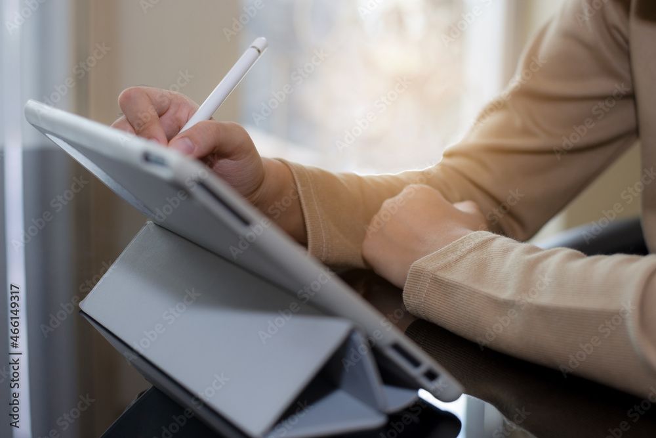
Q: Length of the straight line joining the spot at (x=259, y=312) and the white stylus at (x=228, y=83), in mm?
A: 267 mm
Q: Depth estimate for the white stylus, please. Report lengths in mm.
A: 602 mm
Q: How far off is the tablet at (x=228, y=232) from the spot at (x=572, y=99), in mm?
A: 560 mm
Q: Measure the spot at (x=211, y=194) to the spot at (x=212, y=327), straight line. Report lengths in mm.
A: 97 mm
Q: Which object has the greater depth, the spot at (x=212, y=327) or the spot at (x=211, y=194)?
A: The spot at (x=212, y=327)
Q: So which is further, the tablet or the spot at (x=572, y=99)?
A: The spot at (x=572, y=99)
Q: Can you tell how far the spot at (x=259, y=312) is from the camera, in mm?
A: 395 mm
